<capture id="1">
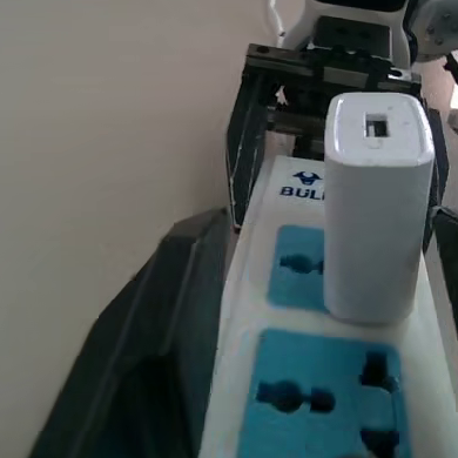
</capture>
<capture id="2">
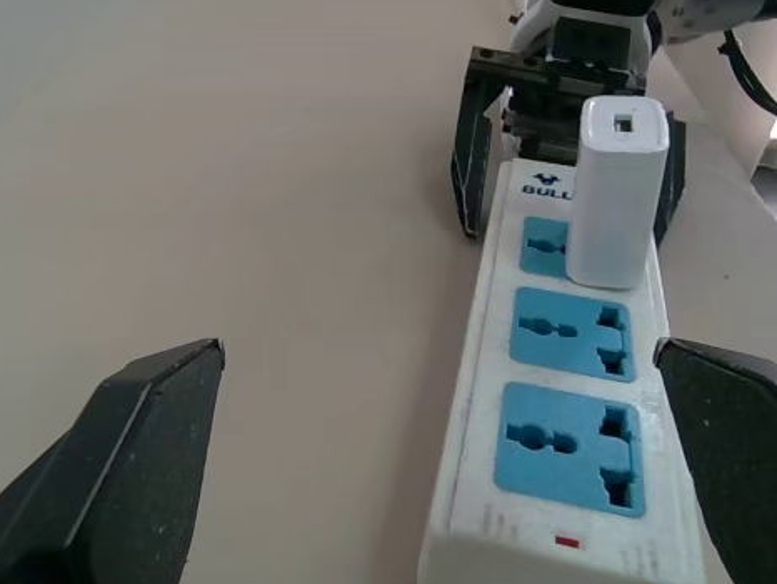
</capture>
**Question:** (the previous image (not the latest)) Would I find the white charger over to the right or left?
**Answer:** right

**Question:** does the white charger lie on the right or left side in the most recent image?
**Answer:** right

